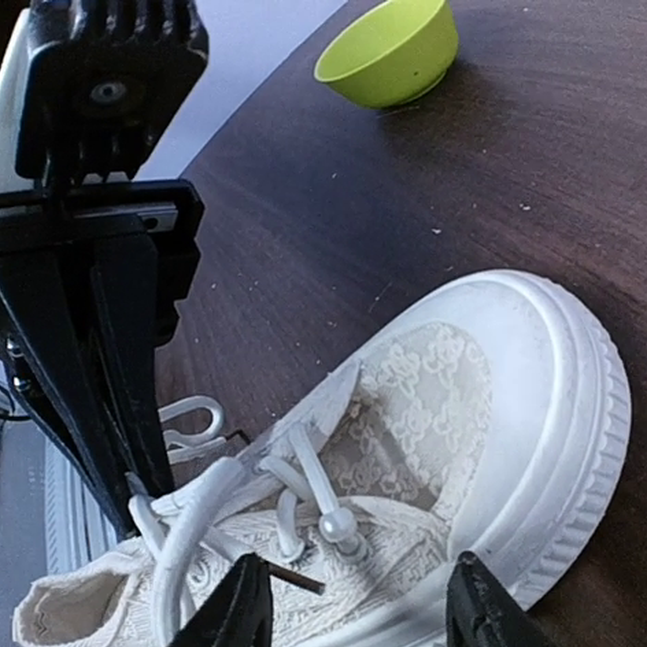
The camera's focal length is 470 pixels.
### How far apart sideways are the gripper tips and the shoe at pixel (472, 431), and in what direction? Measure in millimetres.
Right 29 millimetres

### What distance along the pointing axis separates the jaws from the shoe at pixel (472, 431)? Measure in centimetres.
3.0 centimetres

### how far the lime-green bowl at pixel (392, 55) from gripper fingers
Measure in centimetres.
27.4 centimetres

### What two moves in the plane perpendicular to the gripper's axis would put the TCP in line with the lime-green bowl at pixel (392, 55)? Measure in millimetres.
Right 24 millimetres / up 138 millimetres

